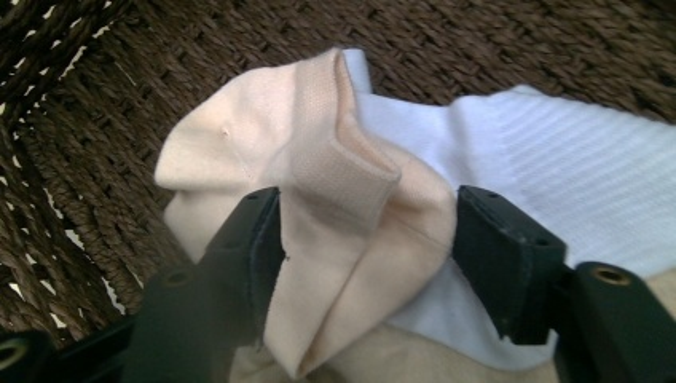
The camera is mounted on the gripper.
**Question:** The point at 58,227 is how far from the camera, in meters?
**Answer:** 0.150 meters

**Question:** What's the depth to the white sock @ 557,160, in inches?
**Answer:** 4.3 inches

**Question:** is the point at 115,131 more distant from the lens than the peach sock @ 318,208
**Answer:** yes

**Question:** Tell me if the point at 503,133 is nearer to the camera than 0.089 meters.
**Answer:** no

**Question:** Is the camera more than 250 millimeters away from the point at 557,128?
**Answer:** no

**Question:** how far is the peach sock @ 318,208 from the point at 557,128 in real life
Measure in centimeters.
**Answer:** 8.0 centimeters

